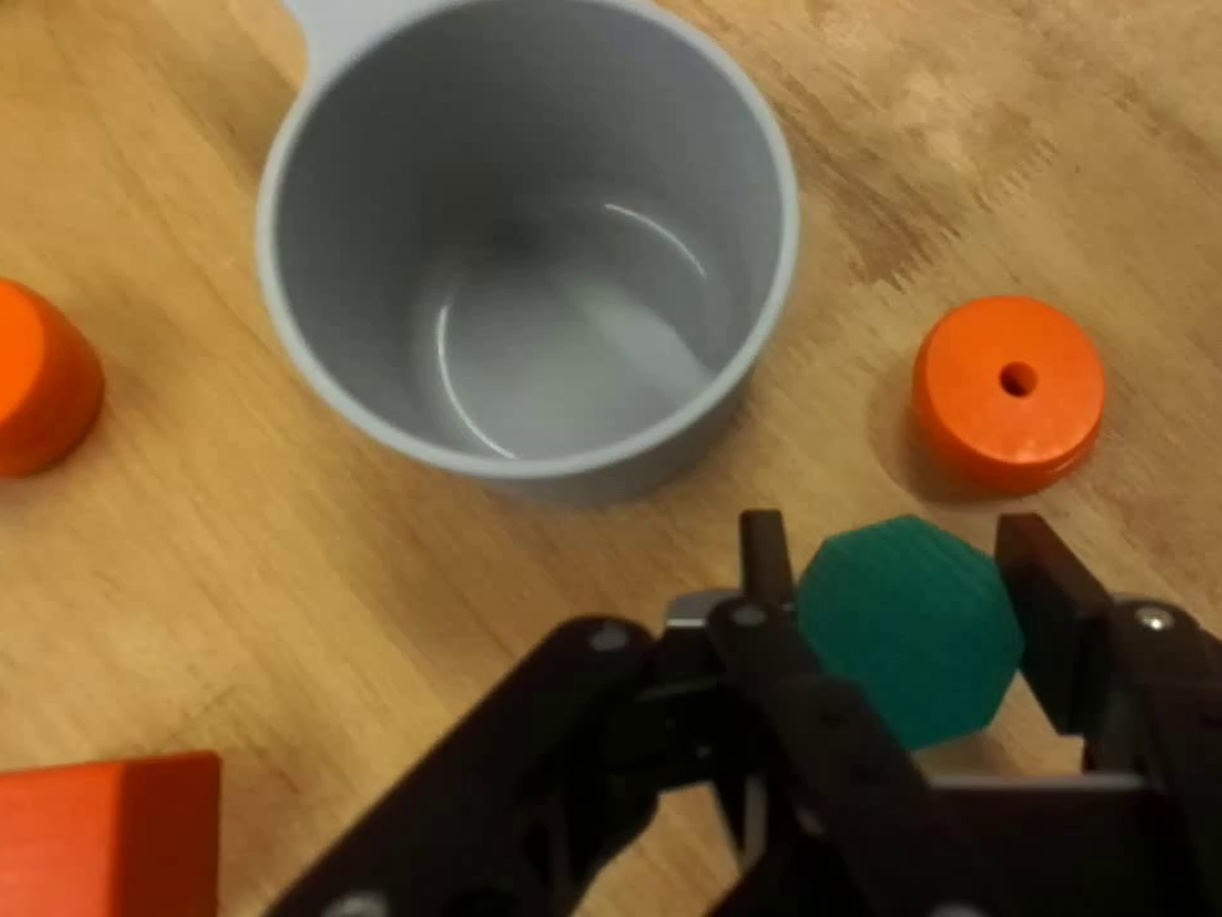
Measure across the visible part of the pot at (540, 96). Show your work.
True size ≈ 8.4 cm
Edge pixels: (255, 251), (797, 251)
Apparent size = 797 − 255 = 542 px
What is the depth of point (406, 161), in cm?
17.3
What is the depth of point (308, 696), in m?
0.187
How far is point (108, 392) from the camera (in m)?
0.201
